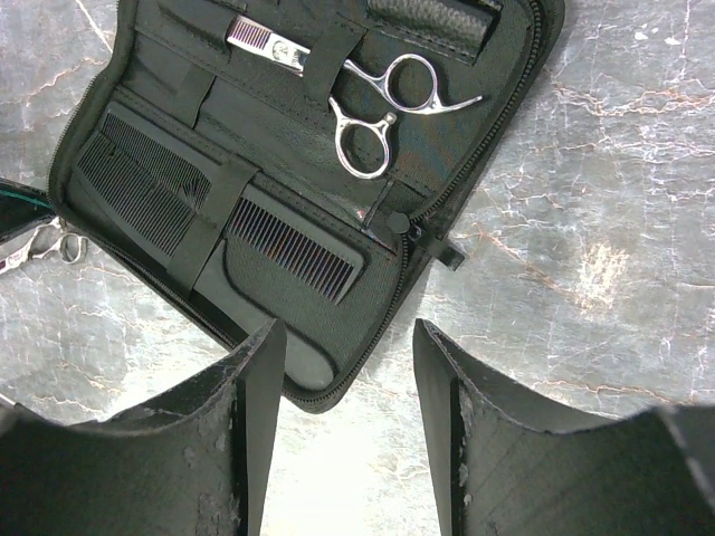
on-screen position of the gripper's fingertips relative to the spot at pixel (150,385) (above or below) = above
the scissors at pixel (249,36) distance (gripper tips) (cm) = 16
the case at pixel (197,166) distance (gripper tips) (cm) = 14
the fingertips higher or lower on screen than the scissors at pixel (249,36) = lower
